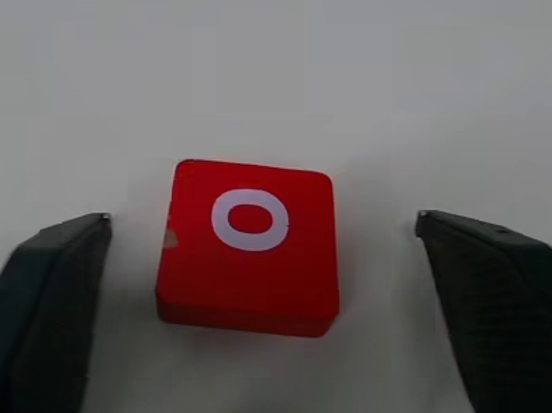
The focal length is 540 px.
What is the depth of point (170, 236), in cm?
9.4
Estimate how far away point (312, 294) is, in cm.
9.0
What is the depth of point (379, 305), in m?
0.101
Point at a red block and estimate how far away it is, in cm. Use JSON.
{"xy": [250, 249], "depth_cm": 9.3}
